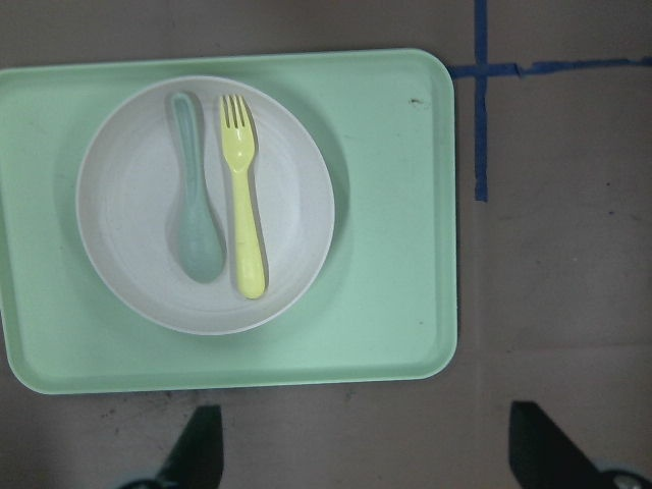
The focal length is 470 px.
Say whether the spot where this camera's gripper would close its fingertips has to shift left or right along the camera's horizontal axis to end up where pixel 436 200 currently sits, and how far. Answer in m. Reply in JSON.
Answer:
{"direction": "right", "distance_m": 0.077}

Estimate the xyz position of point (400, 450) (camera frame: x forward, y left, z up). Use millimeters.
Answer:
(419, -65, -182)

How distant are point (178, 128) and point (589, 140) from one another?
32.8 centimetres

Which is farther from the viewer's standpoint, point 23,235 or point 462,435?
point 462,435

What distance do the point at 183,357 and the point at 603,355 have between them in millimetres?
361

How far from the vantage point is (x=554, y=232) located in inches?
15.43

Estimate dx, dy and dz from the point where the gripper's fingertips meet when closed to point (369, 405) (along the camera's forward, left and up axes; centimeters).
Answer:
(25.2, -2.4, -8.2)

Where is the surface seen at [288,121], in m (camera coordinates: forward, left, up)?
(0.360, 0.029, 0.095)

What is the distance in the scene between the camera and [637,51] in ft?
1.22

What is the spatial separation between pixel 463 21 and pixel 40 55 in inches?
13.02

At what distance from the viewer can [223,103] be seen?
365mm

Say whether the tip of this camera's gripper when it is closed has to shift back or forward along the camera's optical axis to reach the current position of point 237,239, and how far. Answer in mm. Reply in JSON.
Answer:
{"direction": "forward", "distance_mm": 221}

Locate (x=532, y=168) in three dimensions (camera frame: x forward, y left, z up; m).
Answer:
(0.384, -0.167, 0.063)

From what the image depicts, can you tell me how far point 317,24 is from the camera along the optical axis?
0.37 m

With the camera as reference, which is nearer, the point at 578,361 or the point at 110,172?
the point at 110,172

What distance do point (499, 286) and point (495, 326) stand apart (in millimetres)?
35

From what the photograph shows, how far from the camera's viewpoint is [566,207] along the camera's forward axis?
38.9 centimetres

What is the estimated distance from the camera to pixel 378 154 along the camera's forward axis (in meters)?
0.38

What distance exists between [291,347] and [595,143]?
30.1 cm

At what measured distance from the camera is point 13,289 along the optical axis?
0.39 m

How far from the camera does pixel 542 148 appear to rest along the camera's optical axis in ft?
1.25

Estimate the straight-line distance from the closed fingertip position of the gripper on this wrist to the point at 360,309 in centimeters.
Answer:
23.9

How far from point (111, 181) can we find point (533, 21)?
0.35m

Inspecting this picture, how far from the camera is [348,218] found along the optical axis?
0.39 meters
